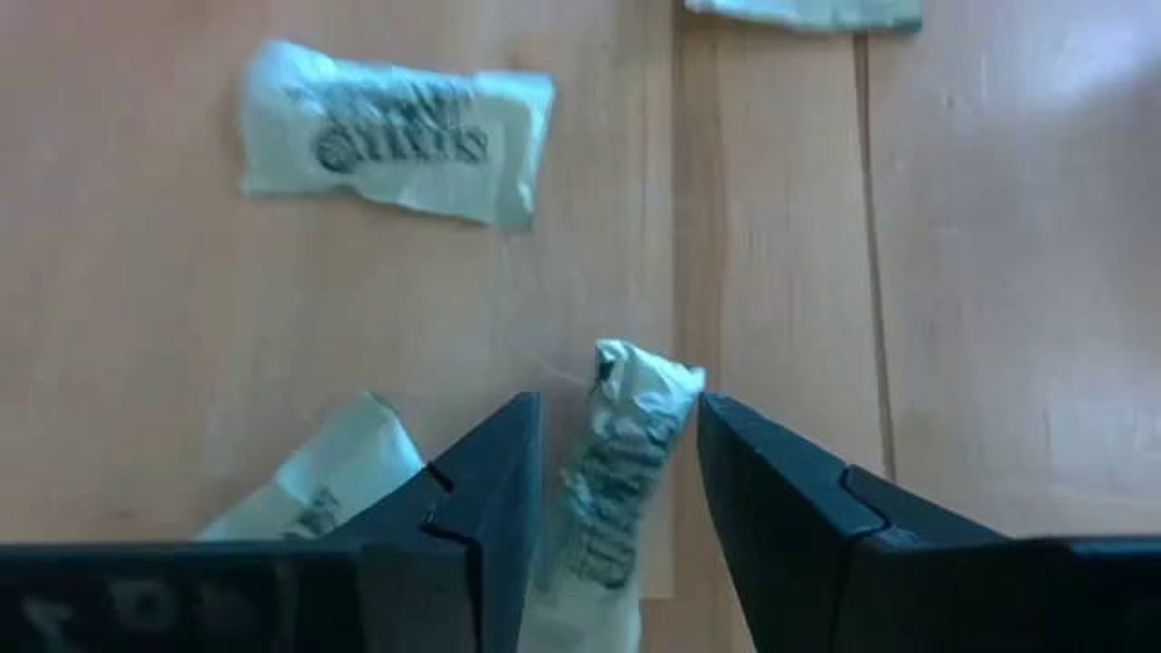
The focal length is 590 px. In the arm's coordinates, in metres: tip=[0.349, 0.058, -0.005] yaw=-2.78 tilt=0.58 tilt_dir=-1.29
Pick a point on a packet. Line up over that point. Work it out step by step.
Packet: pixel (617, 461)
Where the gripper would land: (632, 424)
Error right in the picture ≈ -0.003 m
Error up in the picture ≈ -0.006 m
Picture right, in the arm's axes = (cos(yaw), sin(yaw)) = (cos(-2.78), sin(-2.78)) = (-0.935, -0.354)
Picture up, in the arm's axes = (-sin(yaw), cos(yaw)) = (0.354, -0.935)
Move = error right * picture right + error up * picture up = -0.003 * (-0.935, -0.354) + (-0.006) * (0.354, -0.935) = (0.001, 0.007) m
Target = tip + move = (0.349, 0.058) + (0.001, 0.007) = (0.350, 0.065) m
Distance to move = sqrt(0.001^2 + 0.007^2) = 0.007 m
Lined up before the move (within 0.02 m)? 0.007 < 0.02, so yes
